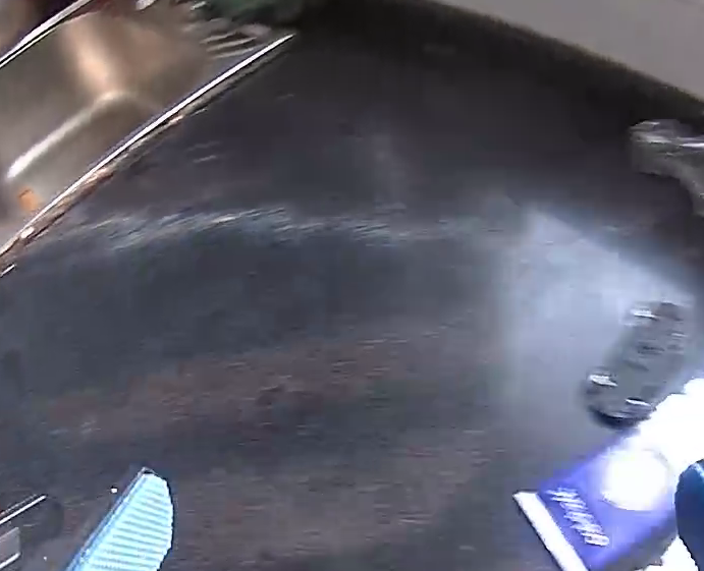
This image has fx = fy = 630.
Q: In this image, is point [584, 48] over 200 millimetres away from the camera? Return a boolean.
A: True
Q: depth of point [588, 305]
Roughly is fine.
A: Maybe 35 centimetres.
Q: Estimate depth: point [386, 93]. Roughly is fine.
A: Maybe 52 centimetres.
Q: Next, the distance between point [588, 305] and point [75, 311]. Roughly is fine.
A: Estimated: 36 centimetres.
